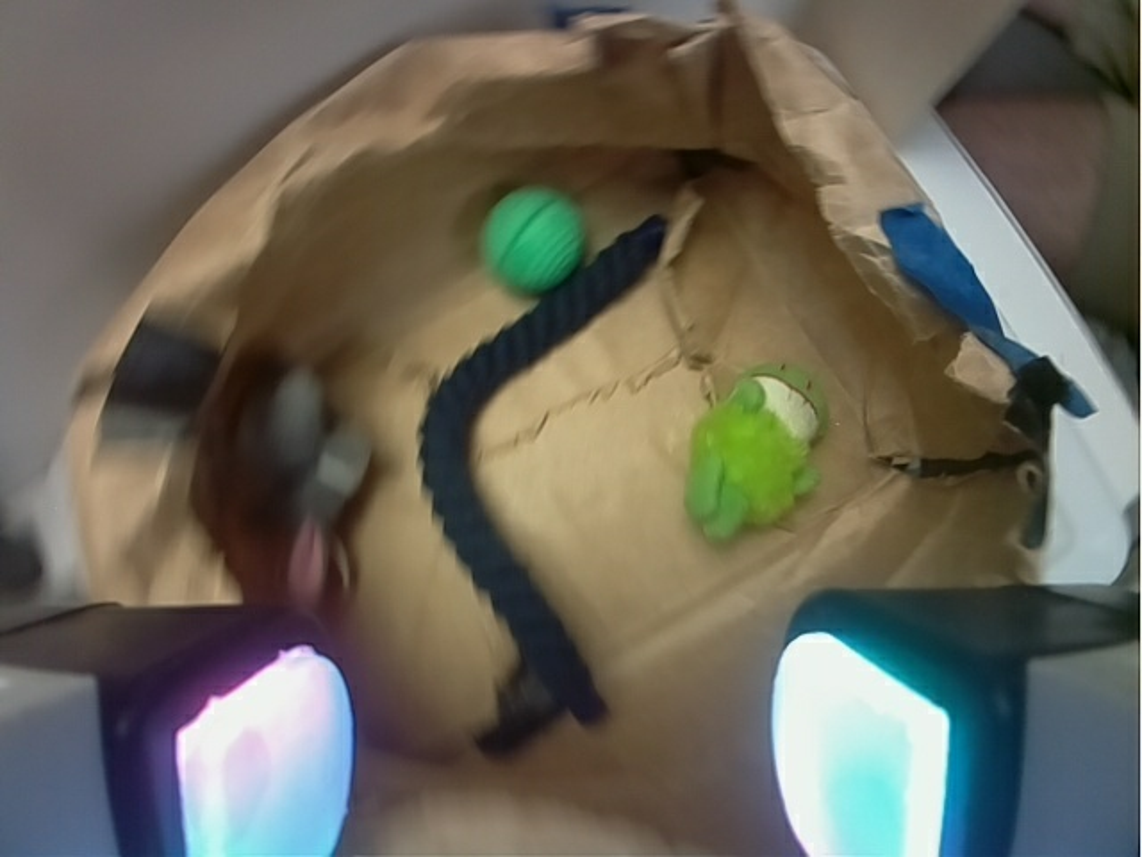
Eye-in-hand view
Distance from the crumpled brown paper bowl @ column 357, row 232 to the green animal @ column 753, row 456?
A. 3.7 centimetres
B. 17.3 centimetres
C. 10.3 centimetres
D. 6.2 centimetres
B. 17.3 centimetres
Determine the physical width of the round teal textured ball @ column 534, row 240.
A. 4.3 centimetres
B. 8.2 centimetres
A. 4.3 centimetres
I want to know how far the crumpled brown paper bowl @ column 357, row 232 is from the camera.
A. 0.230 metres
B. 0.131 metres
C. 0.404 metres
A. 0.230 metres
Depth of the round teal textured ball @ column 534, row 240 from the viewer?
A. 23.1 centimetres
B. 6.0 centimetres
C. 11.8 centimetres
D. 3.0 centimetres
A. 23.1 centimetres
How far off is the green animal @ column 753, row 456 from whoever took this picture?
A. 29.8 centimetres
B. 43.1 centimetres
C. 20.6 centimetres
C. 20.6 centimetres
